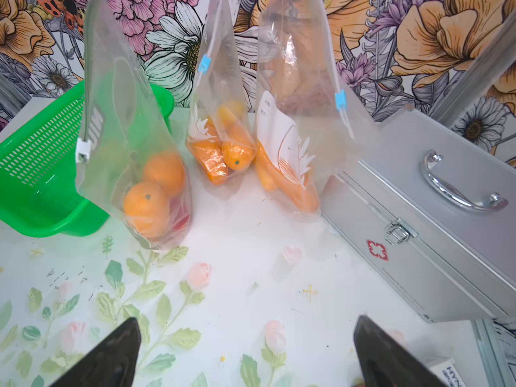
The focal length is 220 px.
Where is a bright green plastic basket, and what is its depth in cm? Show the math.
Position in the image: (21, 184)
Edge pixels: (17, 129), (97, 229)
Apparent size = √((97 − 17)² + (229 − 129)²) = 128 px
Actual size ≈ 25.8 cm
Distance from the camera = focal length × actual size / apparent size = 220 × 25.8 / 128 = 44.3 cm
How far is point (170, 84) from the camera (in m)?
0.58
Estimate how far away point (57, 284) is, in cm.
39.3
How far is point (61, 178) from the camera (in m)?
0.50
